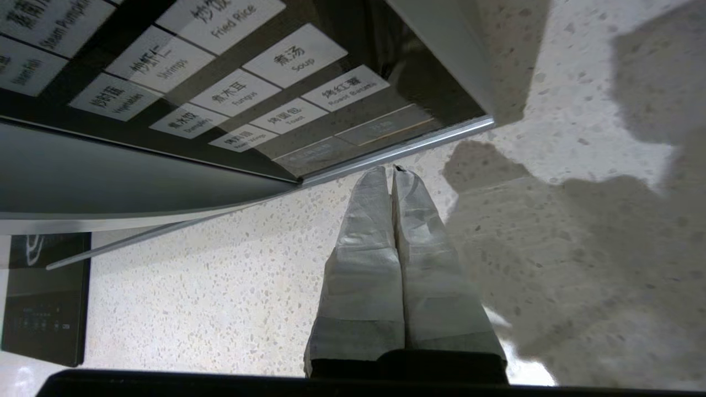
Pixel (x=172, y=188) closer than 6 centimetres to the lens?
No.
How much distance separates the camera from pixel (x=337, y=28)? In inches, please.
2.9 inches.
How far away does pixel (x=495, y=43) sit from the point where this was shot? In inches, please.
6.4 inches.
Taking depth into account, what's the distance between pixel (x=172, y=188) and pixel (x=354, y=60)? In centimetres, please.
8.3 centimetres.
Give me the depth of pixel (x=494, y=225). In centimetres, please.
15.2 centimetres.
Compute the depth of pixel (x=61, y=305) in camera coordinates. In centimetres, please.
42.8 centimetres.
